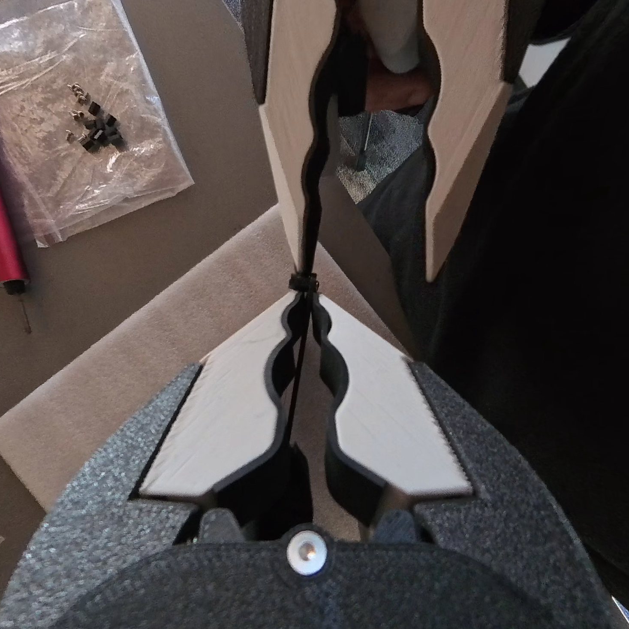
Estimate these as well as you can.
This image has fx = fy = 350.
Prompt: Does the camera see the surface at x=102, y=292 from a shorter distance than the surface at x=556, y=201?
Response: No.

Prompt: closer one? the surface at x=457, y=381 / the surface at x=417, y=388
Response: The surface at x=417, y=388.

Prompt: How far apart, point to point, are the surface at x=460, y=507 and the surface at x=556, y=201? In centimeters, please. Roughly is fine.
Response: ~16 cm.

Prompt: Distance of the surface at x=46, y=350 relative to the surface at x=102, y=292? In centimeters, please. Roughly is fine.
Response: ~6 cm.

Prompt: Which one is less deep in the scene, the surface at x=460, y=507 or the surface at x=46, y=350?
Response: The surface at x=460, y=507.

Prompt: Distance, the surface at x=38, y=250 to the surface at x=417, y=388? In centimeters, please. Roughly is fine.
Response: ~30 cm.

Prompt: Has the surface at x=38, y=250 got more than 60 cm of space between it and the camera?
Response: No.

